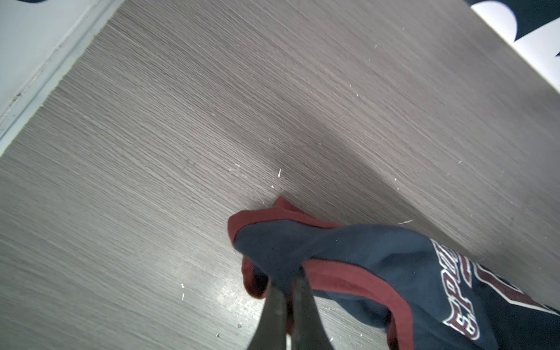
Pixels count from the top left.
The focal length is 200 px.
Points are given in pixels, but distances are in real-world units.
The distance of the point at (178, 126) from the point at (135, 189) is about 8 centimetres.
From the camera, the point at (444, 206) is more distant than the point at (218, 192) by 6 centimetres.
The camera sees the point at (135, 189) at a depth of 21 centimetres.
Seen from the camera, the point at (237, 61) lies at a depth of 24 centimetres.
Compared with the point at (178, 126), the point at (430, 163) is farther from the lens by 6 centimetres.
